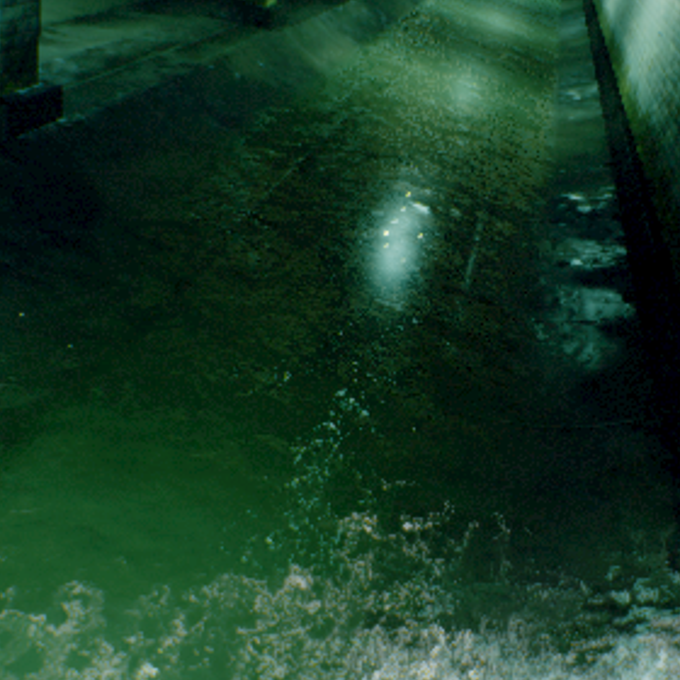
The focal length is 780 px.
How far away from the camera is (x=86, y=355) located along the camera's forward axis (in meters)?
4.26

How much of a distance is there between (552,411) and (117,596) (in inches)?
97.3

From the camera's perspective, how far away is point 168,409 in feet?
13.8

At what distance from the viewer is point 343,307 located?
541cm

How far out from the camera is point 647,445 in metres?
3.92

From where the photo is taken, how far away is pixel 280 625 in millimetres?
3222

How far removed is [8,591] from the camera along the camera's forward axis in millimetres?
3192

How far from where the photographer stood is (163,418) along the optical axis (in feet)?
13.6

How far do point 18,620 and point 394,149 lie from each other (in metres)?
6.43

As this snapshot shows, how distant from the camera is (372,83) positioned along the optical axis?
1004cm

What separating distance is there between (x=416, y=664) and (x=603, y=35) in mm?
15146

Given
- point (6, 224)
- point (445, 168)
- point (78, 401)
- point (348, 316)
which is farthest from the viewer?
point (445, 168)

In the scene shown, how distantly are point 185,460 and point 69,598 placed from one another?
2.89 ft

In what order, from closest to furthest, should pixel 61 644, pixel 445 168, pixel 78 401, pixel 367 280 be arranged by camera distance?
pixel 61 644
pixel 78 401
pixel 367 280
pixel 445 168

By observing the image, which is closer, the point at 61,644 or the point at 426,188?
the point at 61,644

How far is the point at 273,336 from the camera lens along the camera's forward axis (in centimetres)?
495

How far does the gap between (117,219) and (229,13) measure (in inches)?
205

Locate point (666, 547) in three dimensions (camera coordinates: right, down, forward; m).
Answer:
(1.47, 0.93, 3.28)

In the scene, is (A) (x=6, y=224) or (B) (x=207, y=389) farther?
(A) (x=6, y=224)

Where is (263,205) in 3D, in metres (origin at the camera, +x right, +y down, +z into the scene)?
(-0.55, -1.08, 6.37)

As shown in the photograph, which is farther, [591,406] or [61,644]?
[591,406]

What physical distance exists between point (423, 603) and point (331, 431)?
1267 mm

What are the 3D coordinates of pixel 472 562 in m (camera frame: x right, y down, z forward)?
(0.61, 0.99, 3.45)
